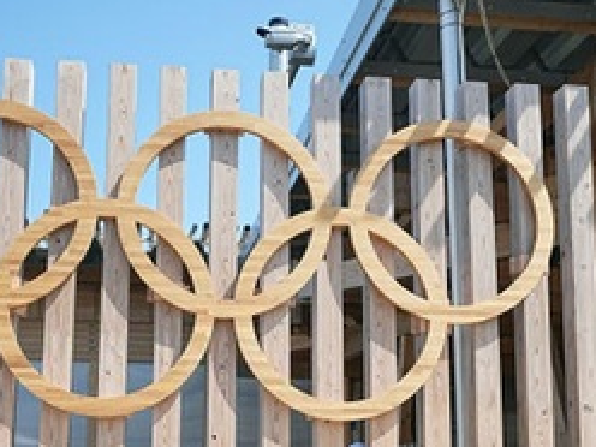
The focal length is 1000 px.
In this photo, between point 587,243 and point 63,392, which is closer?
point 63,392

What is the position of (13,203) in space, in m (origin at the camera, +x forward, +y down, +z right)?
(5.32, -0.11, -1.53)

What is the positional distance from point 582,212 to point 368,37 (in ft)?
8.40

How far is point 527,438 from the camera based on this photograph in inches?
222

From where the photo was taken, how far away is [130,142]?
218 inches

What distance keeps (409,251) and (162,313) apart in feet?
4.68

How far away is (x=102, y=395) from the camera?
16.7 ft

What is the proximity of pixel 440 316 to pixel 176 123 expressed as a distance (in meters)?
1.80

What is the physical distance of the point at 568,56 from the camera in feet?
29.2

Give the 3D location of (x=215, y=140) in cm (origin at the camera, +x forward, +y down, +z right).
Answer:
(565, -45, -47)

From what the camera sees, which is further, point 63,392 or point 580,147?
point 580,147

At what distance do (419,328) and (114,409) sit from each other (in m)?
1.79

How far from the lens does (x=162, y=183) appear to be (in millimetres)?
5498

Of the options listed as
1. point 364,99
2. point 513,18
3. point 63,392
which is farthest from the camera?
point 513,18

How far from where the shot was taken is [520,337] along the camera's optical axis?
590 cm

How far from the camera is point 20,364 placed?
5002mm

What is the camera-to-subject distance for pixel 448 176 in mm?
6152

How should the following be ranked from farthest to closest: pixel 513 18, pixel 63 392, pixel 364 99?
pixel 513 18 → pixel 364 99 → pixel 63 392

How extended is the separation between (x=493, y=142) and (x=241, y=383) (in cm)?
437

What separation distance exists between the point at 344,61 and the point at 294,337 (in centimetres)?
251

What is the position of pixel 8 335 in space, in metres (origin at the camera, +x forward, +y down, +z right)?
(5.05, 0.57, -1.50)

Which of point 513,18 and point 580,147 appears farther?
point 513,18

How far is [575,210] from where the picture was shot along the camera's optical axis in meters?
6.06
